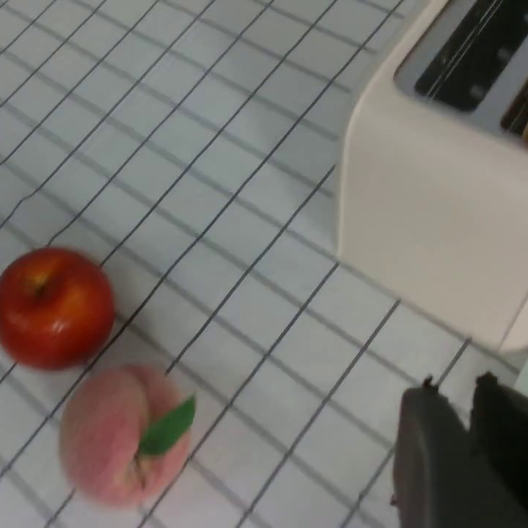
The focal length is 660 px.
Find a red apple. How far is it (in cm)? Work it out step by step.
Pixel: (52, 298)
Edges: (53, 247), (53, 369)
Span in pixels = 369 - 247 = 122 px
Physical span: about 8.3 cm
Distance = focal length * physical span / span in pixels = 660 * 8.3 / 122 = 44.9 cm
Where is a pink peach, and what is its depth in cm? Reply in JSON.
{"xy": [127, 397], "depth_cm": 39.2}
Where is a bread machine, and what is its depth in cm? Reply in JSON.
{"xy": [479, 211], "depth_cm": 30.1}
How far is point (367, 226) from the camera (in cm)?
37.5
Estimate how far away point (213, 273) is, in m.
0.494
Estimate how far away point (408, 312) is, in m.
0.442
